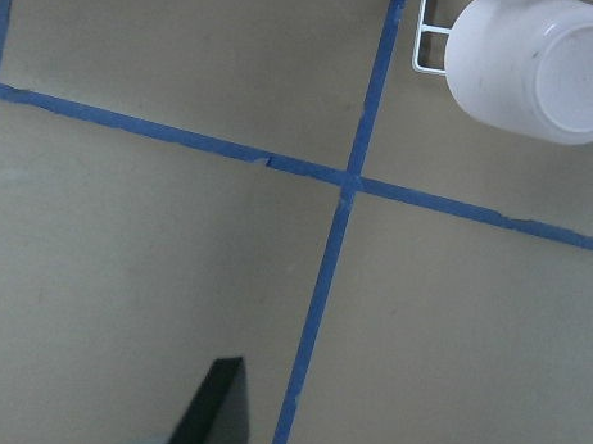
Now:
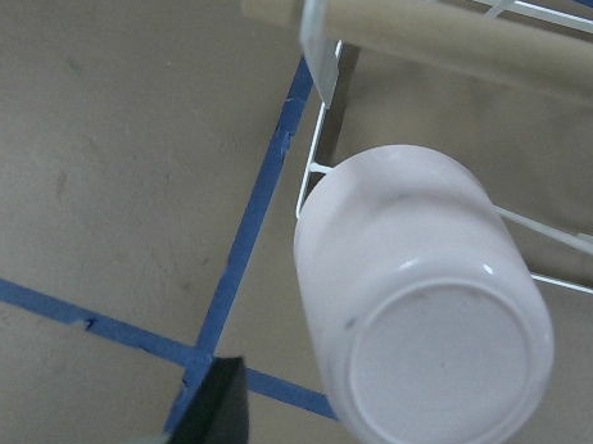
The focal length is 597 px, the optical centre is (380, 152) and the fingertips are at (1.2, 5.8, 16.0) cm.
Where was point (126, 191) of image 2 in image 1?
[283, 58]
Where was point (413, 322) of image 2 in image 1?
[569, 53]
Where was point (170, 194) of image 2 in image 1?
[315, 58]
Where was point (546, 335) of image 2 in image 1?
out of view
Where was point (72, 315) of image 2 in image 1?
[254, 155]
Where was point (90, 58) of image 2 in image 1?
out of view
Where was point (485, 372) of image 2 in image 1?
out of view
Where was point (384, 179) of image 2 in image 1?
out of view
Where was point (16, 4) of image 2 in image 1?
out of view
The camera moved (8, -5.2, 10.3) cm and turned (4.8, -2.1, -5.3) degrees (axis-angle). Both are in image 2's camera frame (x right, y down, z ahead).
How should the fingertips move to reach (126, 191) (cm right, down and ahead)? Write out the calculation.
In image 1: (283, 58)
Lens distortion: small
Corrected for the turn = (283, 58) rotated by (-4.8, 2.1, 5.3) degrees = (313, 102)
Parallax in x = 313 - 126 = 187 px
Pixels from centre = 313 - 380 = -67 px
Depth = (focal length * move right - pixels from centre * move ahead) / parallax = (597 * 8 - (-67) * 10.3) / 187 = (4776 - (-690.1)) / 187 = 5466.1 / 187 = 29.2 cm
Right of the camera = (x - centre x) * depth / focal length = (126 - 380) * 29.2 / 597 = -12.4 cm
Down from the camera = (y - centre y) * depth / focal length = (191 - 152) * 29.2 / 597 = 1.9 cm
From the fingertips = (right, down, depth) - fingertips = (-12.4, 1.9, 29.2) - (1.2, 5.8, 16.0) = (-13.6, -3.9, 13.2) cm
Would the fingertips close on that exact spot? no
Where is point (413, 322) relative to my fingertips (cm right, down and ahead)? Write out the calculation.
In image 1: (569, 53)
Lens distortion: small
Corrected for the turn = (569, 53) rotated by (-4.8, 2.1, 5.3) degrees = (598, 122)
Parallax in y = 122 - 322 = -200 px
Pixels from centre = 122 - 152 = -30 px
Depth = (focal length * move down - pixels from centre * move ahead) / parallax = (597 * (-5.2) - (-30) * 10.3) / (-200) = (-3104.4 - (-309)) / (-200) = -2795.4 / (-200) = 14.0 cm
Right of the camera = (x - centre x) * depth / focal length = (413 - 380) * 14.0 / 597 = 0.8 cm
Down from the camera = (y - centre y) * depth / focal length = (322 - 152) * 14.0 / 597 = 4.0 cm
From the fingertips = (right, down, depth) - fingertips = (0.8, 4.0, 14.0) - (1.2, 5.8, 16.0) = (-0.4, -1.8, -2.0) cm
Would the fingertips close on that exact spot? no
